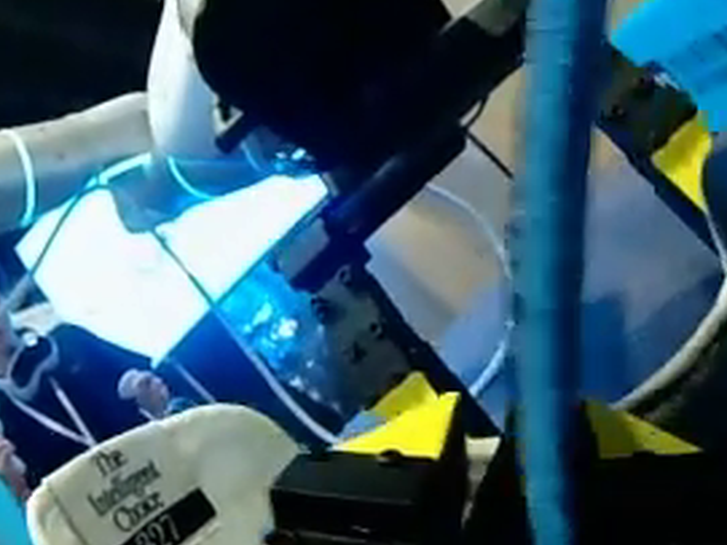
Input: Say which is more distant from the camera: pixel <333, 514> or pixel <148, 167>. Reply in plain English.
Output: It would be pixel <148, 167>.
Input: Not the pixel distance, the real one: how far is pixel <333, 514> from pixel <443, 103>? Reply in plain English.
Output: approx 129mm
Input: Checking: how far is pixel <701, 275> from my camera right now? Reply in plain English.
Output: Its depth is about 303mm.
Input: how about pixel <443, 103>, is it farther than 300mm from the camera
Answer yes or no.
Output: no
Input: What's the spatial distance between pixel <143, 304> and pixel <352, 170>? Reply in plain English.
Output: Around 1767mm, point to point.
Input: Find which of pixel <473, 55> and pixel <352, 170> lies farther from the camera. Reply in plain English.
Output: Probably pixel <352, 170>.
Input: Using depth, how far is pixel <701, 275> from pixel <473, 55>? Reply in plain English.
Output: 236mm or so.
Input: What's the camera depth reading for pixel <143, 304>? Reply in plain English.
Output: Roughly 1784mm from the viewpoint.
